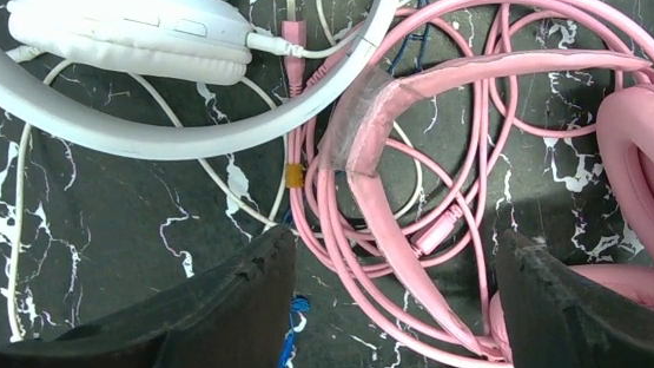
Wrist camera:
Should a rope on the white headphones at <125, 10> be pulled leftwards to centre it in the frame?
1: yes
2: no
2
Hit the white headphones at <125, 10> sideways toward the farthest side edge of the frame. Which way is that, left or right?
1: right
2: left
1
